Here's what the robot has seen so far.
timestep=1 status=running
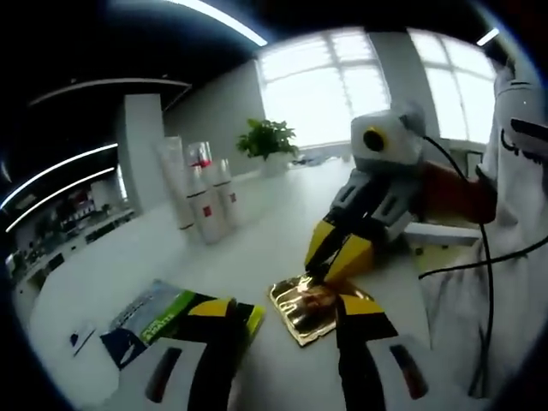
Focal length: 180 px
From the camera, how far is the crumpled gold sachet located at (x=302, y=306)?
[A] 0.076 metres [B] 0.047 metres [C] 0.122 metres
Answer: C
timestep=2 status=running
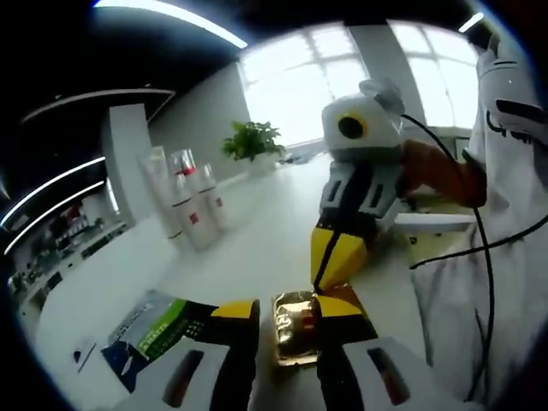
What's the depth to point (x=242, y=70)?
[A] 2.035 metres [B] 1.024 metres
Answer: A
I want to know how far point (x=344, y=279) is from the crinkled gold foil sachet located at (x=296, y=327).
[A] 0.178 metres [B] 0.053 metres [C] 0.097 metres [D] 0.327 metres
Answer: B
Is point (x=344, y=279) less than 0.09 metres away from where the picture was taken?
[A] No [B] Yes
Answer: A
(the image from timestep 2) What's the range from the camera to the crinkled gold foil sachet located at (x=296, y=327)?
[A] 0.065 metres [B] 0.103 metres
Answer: B
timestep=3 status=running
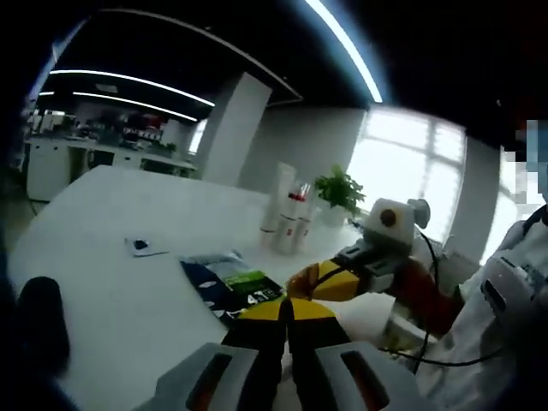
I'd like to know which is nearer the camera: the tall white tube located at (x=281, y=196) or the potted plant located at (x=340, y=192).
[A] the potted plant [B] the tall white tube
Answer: B
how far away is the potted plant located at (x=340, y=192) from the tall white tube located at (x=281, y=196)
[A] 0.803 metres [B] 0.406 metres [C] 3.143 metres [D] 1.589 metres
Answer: A
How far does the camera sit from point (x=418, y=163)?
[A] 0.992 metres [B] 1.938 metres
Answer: B
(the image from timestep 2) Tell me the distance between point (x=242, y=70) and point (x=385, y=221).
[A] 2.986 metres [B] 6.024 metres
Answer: A
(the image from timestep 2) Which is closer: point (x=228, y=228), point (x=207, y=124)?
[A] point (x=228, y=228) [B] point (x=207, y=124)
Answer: A
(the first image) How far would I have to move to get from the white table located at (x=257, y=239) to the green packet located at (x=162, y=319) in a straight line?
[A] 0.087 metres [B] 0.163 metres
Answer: B
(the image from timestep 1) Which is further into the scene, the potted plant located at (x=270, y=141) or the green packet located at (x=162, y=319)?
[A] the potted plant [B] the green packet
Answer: A
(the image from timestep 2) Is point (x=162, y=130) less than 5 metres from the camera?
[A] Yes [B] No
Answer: A
